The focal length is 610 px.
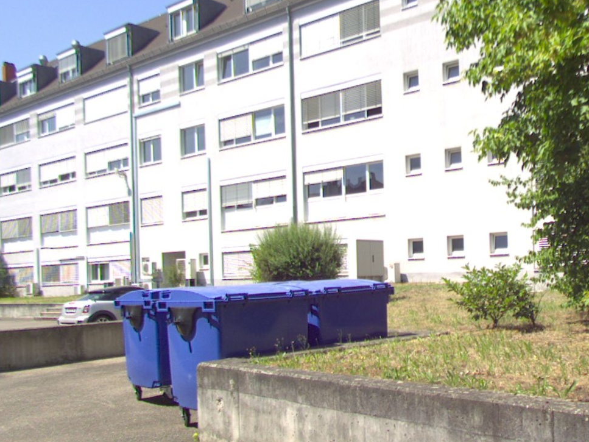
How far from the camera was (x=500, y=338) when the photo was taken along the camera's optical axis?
5.42m

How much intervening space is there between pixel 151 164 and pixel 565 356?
102 ft

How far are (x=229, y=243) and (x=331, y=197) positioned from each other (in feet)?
17.1

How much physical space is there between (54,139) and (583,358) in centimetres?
4006

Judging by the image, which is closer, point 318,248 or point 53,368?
point 53,368

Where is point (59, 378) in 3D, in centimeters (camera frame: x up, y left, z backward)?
(-235, 351, -986)

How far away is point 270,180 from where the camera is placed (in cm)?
2767

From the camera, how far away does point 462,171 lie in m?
21.0

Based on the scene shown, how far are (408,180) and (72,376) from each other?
15243 mm

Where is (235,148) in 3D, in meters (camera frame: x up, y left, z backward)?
(3.20, 2.55, -29.28)

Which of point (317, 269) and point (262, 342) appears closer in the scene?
point (262, 342)

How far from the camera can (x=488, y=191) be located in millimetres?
20263

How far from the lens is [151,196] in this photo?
3345cm

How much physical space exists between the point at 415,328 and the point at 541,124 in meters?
3.50

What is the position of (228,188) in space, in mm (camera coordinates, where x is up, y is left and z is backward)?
(1410, 2911, -29521)

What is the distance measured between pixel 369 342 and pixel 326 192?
22135mm

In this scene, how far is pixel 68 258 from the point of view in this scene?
38.7 meters

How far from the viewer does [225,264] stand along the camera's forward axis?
96.8 feet

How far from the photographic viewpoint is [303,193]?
26.3 metres

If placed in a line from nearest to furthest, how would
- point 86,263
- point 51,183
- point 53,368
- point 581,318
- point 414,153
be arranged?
point 581,318, point 53,368, point 414,153, point 86,263, point 51,183

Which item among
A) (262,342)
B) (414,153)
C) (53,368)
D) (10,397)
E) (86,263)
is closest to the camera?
(262,342)

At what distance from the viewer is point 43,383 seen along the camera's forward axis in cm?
943

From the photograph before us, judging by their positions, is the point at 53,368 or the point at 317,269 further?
the point at 317,269
